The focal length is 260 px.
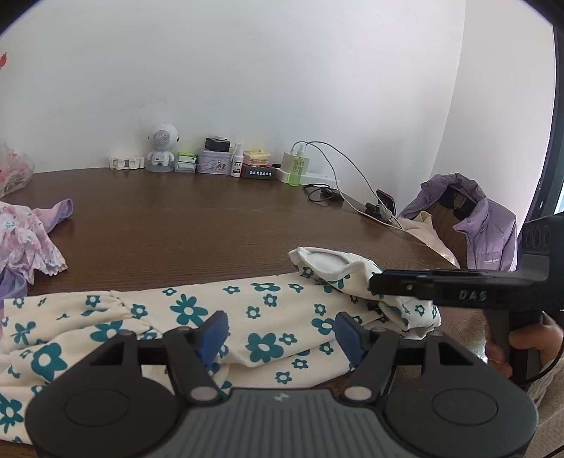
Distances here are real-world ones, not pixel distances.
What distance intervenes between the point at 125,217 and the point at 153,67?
48.2 centimetres

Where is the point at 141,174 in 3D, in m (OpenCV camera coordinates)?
(-0.355, -0.205, 0.572)

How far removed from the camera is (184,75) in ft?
1.840

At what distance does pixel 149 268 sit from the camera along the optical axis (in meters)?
0.272

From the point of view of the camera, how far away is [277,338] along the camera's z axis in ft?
0.693

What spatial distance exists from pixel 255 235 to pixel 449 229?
32.03 inches

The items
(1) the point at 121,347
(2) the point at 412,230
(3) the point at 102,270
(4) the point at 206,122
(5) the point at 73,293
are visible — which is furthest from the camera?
(2) the point at 412,230

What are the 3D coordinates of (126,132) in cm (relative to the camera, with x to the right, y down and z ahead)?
(-43.2, -34.0, 57.3)

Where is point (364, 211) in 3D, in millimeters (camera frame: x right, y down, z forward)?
(227, -120, 689)

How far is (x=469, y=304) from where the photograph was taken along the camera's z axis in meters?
0.149

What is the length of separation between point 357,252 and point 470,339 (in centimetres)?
24.0

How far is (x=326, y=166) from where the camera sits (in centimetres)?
93.3

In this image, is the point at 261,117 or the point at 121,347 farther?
the point at 261,117

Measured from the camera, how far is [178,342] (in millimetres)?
87

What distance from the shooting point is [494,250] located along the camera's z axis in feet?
2.253

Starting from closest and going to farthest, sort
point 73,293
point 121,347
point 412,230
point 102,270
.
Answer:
1. point 121,347
2. point 73,293
3. point 102,270
4. point 412,230

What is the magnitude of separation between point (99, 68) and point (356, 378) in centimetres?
81.9

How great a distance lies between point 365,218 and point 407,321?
0.426 metres

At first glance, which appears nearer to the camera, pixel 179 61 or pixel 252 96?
pixel 179 61

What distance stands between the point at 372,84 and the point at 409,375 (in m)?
1.007

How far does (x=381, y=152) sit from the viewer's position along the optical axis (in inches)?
39.72

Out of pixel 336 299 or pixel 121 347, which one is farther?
pixel 336 299

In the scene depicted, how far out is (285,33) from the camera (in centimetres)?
59.4
